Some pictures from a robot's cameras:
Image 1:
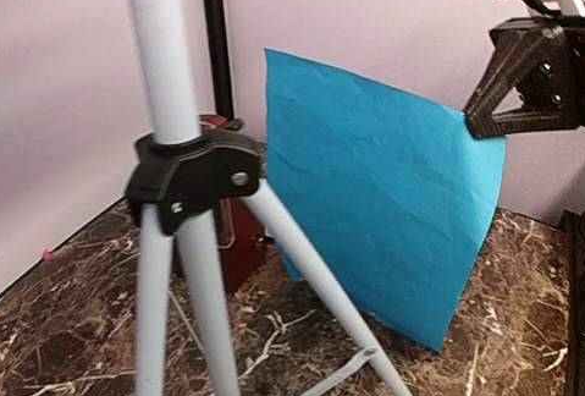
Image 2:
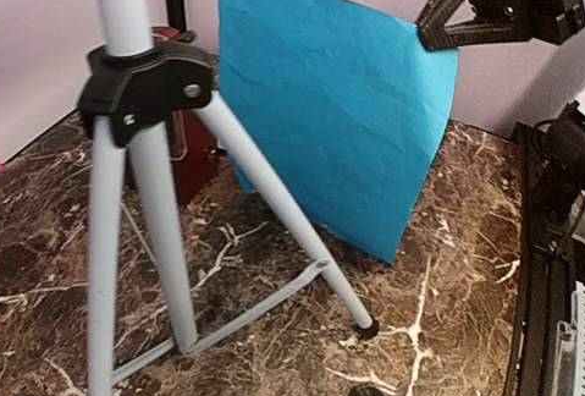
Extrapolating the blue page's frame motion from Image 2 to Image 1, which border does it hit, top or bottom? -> bottom
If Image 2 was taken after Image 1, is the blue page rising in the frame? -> yes
